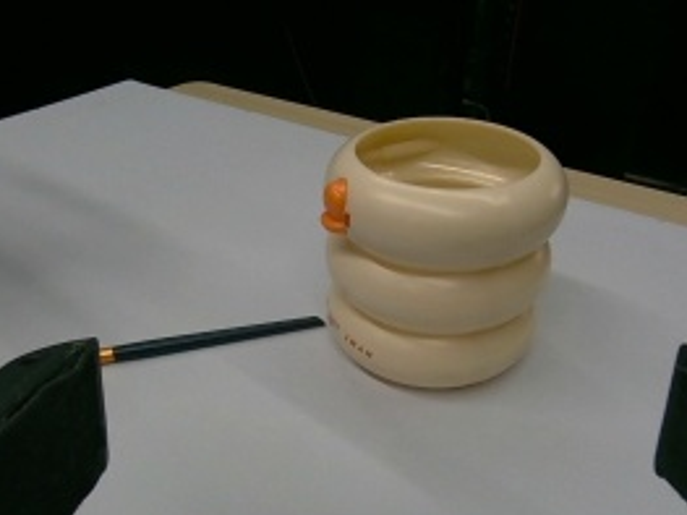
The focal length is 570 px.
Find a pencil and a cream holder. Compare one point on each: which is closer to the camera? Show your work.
Pencil: pixel (155, 346), depth ≈ 29.0 cm
Cream holder: pixel (461, 325), depth ≈ 23.4 cm
Depths: 23.4 < 29.0
Closer: cream holder
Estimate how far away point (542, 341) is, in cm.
28.8
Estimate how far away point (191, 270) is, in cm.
35.2
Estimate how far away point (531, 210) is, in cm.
21.3
